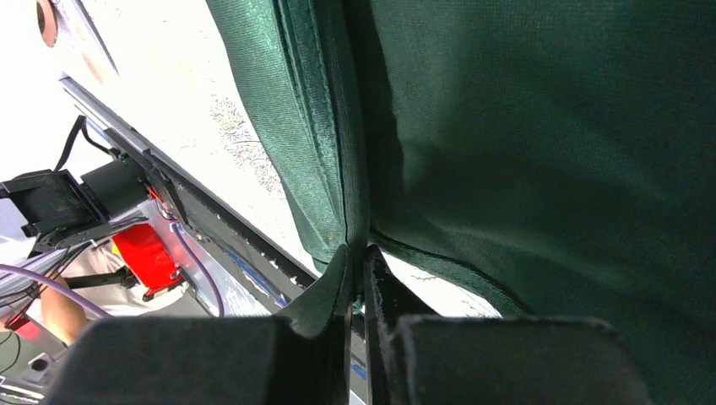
Could you tell me how far apart the surface at (94, 120) and the surface at (501, 198) really are (inches)?
approx. 26.5 in
From the viewpoint of this shot, is the surface at (501, 198) under 1.7 in away?
no
Is the surface at (375, 122) less than 10 in away from where the picture was taken?
yes
Compute the depth of the surface at (416, 176) in camera coordinates. (in inches)
approx. 4.8 in
Which is more close to camera, the surface at (182, 225) or the surface at (567, 308)?
the surface at (567, 308)
Find the distance between the surface at (491, 204) and the camera. (in inches)
approx. 4.1 in
Estimate the distance between the camera and the surface at (94, 120). (in inches)
approx. 22.6 in
